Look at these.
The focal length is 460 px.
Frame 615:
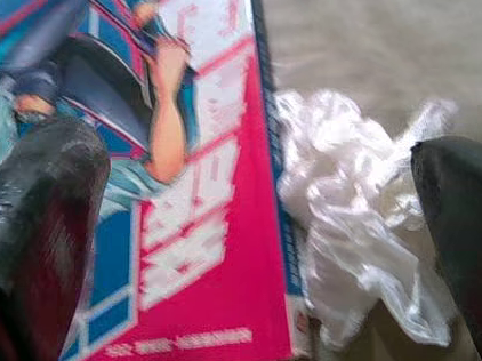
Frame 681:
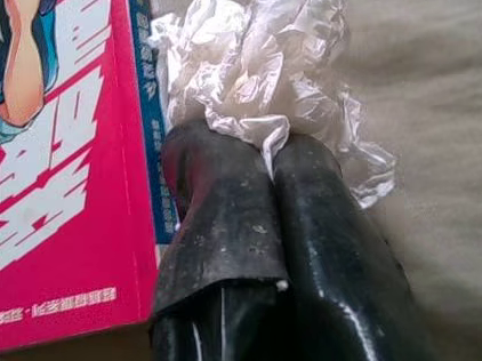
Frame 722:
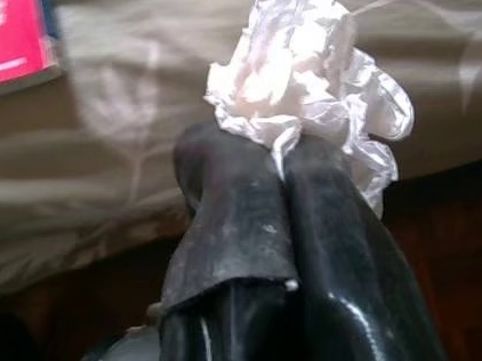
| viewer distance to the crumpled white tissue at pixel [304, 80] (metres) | 0.092 |
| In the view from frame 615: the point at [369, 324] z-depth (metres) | 0.121 |
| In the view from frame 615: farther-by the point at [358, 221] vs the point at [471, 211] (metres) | 0.041 |
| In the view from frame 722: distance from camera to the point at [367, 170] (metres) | 0.099 |
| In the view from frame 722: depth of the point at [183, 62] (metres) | 0.227 |
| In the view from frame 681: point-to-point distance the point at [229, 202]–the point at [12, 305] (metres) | 0.067 |
